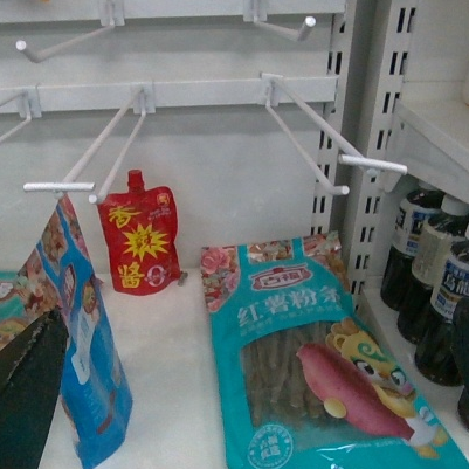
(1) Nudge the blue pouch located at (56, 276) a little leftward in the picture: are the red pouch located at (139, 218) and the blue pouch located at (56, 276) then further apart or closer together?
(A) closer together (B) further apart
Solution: B
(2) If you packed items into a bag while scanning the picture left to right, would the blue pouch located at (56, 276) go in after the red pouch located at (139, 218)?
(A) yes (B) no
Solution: B
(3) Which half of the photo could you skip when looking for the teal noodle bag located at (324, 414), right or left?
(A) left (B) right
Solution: A
